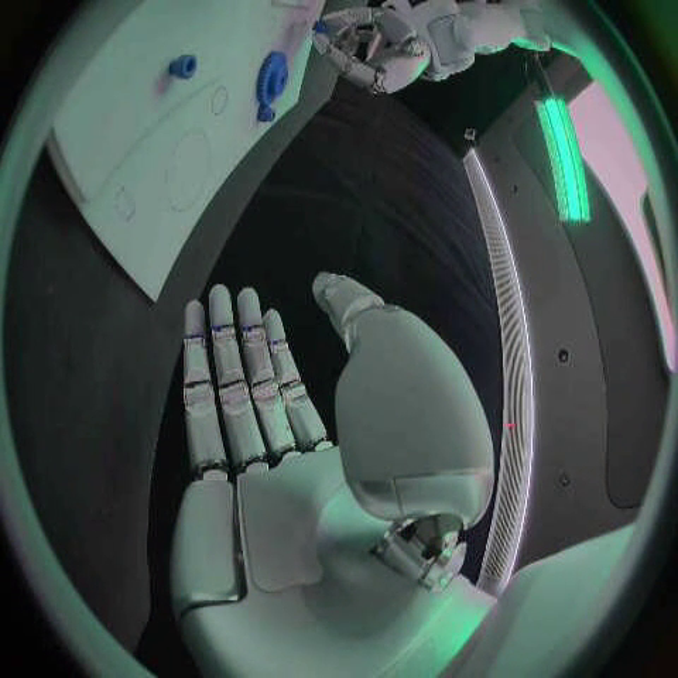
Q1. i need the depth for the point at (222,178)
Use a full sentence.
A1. The distance from the camera to the point at (222,178) is 17.6 centimeters.

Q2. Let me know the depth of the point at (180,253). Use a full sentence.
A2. From the viewpoint of this photo, the point at (180,253) is 15.4 centimeters away.

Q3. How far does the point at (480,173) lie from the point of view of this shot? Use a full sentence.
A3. From where the picture was taken, the point at (480,173) is about 168.5 centimeters away.

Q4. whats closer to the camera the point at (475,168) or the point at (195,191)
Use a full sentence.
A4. Between the point at (195,191) and the point at (475,168), the nearer to the camera turns out to be the point at (195,191).

